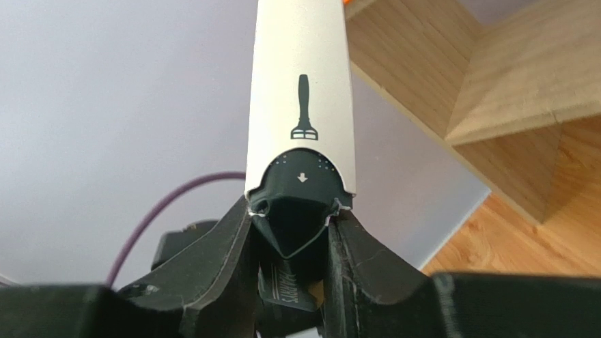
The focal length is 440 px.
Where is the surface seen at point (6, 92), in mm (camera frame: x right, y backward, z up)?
(-408, -592, 106)

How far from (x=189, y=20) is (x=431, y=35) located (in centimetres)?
32.7

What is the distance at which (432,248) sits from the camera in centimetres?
78.6

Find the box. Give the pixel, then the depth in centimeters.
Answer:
[301,43], 15.1 centimeters

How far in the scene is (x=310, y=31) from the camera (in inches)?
6.07

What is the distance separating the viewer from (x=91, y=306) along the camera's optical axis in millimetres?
37

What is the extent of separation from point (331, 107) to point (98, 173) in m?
0.61

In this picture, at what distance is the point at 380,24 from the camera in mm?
513

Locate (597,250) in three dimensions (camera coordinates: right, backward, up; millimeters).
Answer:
(363, -547, -100)

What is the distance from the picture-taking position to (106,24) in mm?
585

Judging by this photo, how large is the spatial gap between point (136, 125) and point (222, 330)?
2.021 ft

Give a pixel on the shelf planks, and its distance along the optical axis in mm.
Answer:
(596, 43), 436 mm

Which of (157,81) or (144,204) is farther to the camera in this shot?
(144,204)

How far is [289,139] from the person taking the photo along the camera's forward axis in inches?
5.40

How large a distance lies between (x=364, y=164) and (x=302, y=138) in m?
0.61

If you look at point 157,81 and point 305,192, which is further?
point 157,81

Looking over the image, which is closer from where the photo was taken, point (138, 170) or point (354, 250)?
point (354, 250)

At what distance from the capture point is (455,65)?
0.58 metres

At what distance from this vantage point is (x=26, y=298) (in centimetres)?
3.4
